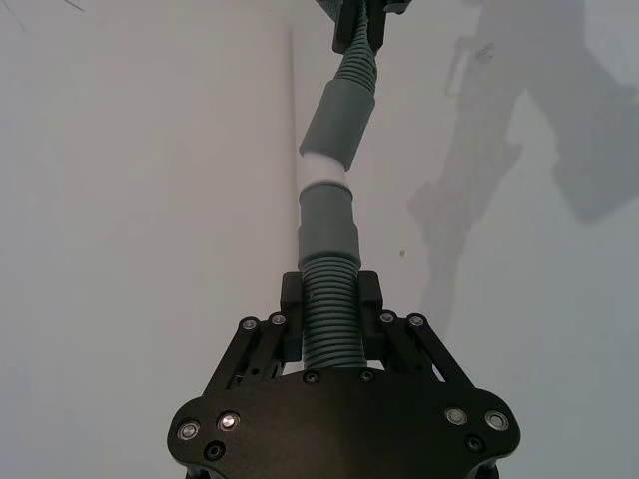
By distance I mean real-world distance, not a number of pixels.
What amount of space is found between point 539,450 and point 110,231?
40.9 centimetres

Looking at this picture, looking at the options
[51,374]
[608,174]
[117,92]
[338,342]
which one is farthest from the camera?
[117,92]

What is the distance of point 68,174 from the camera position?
16.46 inches

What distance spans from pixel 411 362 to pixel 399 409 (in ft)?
0.085

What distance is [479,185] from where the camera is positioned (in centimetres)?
28.6

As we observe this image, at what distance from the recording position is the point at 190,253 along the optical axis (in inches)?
17.68

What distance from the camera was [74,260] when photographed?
37.5 centimetres

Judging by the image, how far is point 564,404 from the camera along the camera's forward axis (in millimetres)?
196

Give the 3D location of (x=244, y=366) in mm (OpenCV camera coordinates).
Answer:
(-25, 43, 133)

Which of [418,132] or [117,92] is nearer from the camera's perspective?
[418,132]

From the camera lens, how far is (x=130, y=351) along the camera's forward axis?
36.0cm

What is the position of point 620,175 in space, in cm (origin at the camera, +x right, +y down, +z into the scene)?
(16.8, -3.7, 21.7)

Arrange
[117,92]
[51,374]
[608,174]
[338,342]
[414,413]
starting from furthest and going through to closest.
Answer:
[117,92] > [51,374] > [608,174] > [338,342] > [414,413]

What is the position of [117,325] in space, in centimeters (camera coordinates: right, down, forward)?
(-18.8, 7.9, 36.5)

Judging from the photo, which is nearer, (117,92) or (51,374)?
(51,374)

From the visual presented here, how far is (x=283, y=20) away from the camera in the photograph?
2.000 feet

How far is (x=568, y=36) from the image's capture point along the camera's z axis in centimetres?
27.7

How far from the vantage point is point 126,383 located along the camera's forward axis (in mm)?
345

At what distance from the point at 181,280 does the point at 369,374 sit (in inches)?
13.88

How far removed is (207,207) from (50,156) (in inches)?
6.79

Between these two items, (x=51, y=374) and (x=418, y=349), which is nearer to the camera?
(x=418, y=349)

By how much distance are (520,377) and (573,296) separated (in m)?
0.053

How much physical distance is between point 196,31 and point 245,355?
574 millimetres
